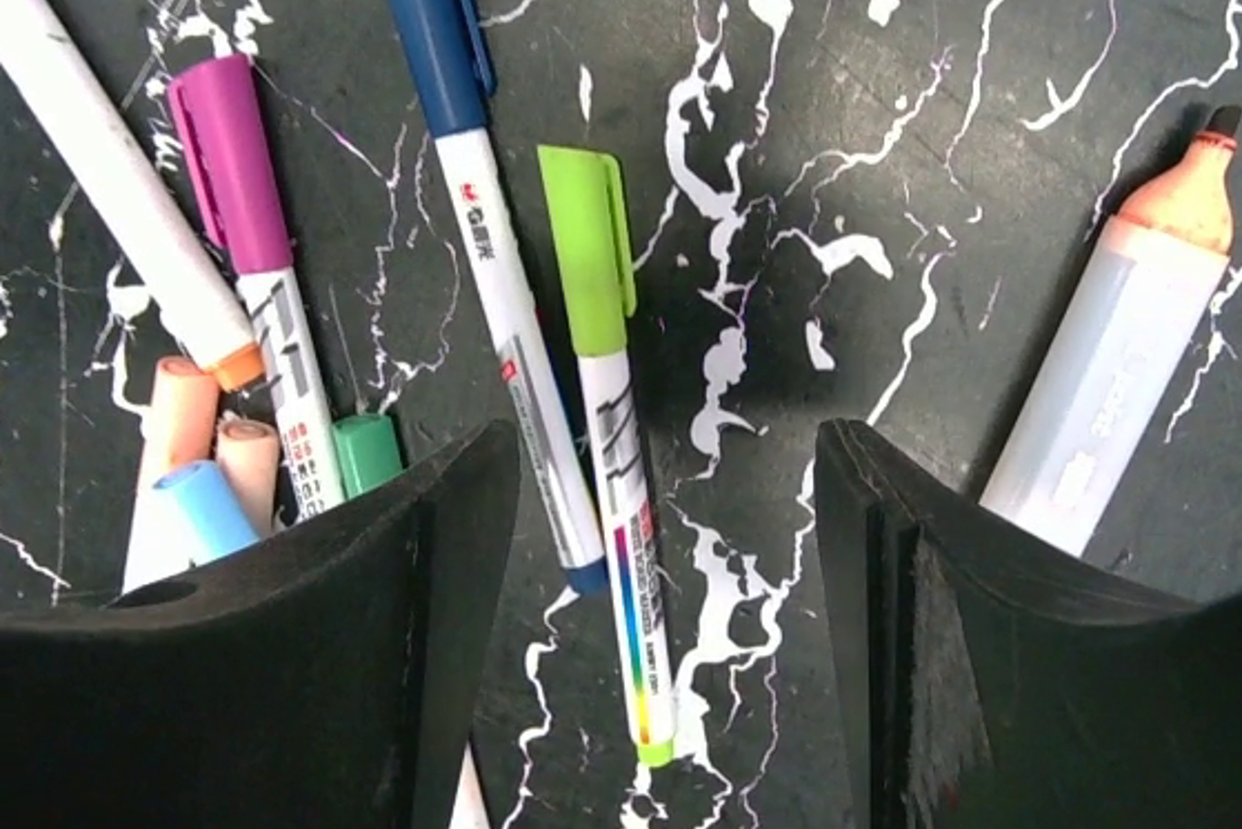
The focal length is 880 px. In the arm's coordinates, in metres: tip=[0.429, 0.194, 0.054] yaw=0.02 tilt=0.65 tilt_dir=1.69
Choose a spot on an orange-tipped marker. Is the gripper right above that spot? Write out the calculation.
Orange-tipped marker: at (1158, 261)
Going straight down, the gripper lands at: (682, 374)
Error right in the image ≈ 0.090 m
Error up in the image ≈ 0.028 m
Image right, in the arm's axes = (cos(yaw), sin(yaw)) = (cos(0.02), sin(0.02)) = (1.000, 0.020)
Image up, in the arm's axes = (-sin(yaw), cos(yaw)) = (-0.020, 1.000)
Move = error right * image right + error up * image up = 0.090 * (1.000, 0.020) + 0.028 * (-0.020, 1.000) = (0.089, 0.030) m
Target = tip + move = (0.429, 0.194) + (0.089, 0.030) = (0.518, 0.224) m
Distance to move = sqrt(0.089^2 + 0.030^2) = 0.094 m
Lined up (within 0.02 m)? 0.094 >= 0.02, so no
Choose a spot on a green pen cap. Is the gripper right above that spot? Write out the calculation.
Green pen cap: at (581, 181)
Going straight down, the gripper lands at: (682, 374)
Error right in the image ≈ -0.018 m
Error up in the image ≈ 0.041 m
Image right, in the arm's axes = (cos(yaw), sin(yaw)) = (cos(0.02), sin(0.02)) = (1.000, 0.020)
Image up, in the arm's axes = (-sin(yaw), cos(yaw)) = (-0.020, 1.000)
Move = error right * image right + error up * image up = -0.018 * (1.000, 0.020) + 0.041 * (-0.020, 1.000) = (-0.019, 0.041) m
Target = tip + move = (0.429, 0.194) + (-0.019, 0.041) = (0.410, 0.235) m
Distance to move = sqrt((-0.019)^2 + 0.041^2) = 0.045 m
Lined up (within 0.02 m)? 0.045 >= 0.02, so no
